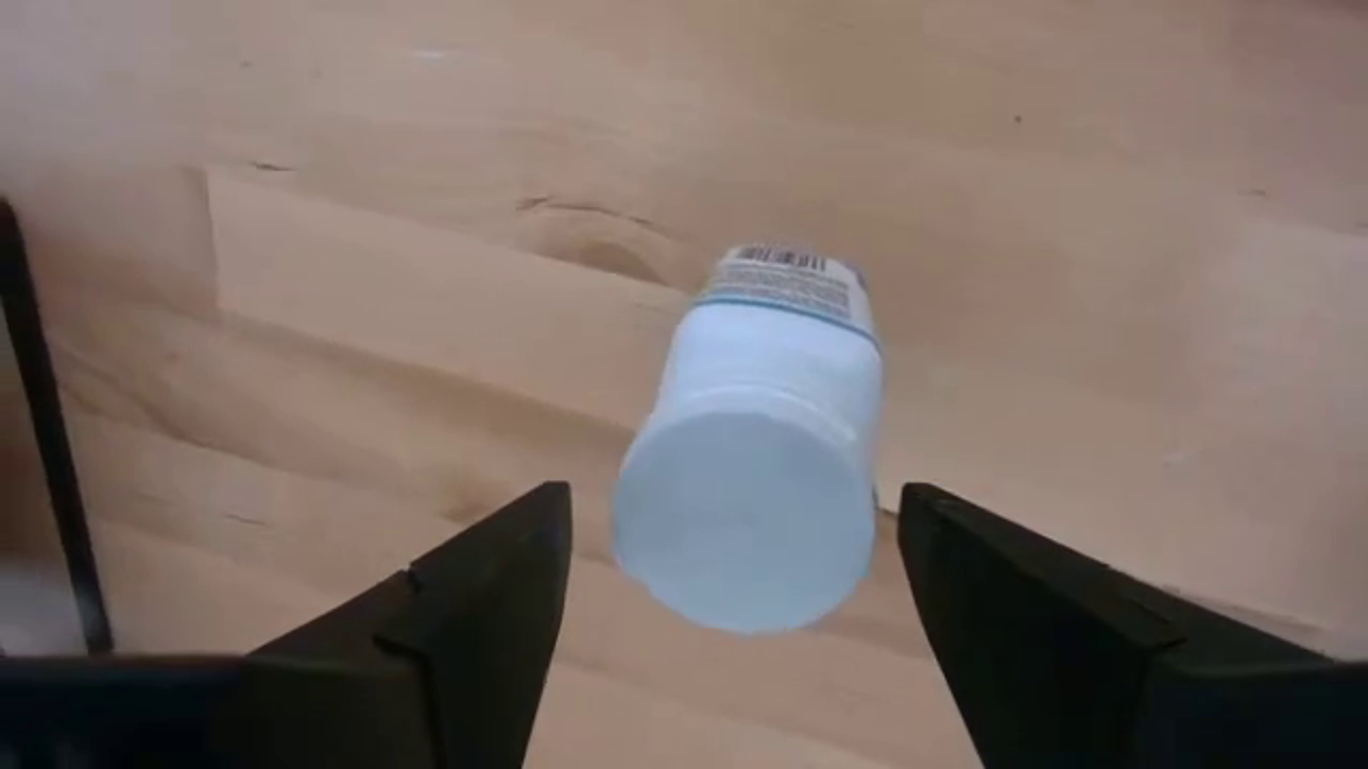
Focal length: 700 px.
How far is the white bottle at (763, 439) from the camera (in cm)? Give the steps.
True span ≈ 3.4 cm
Edge pixels: (639, 433), (872, 446)
Span in pixels = √((872 − 639)² + (446 − 433)²) = 233 px
Depth = focal length × true span / span in pixels = 700 × 3.4 / 233 = 10.2 cm
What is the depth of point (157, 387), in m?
0.224
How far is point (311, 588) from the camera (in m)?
0.245
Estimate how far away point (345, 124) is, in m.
0.177
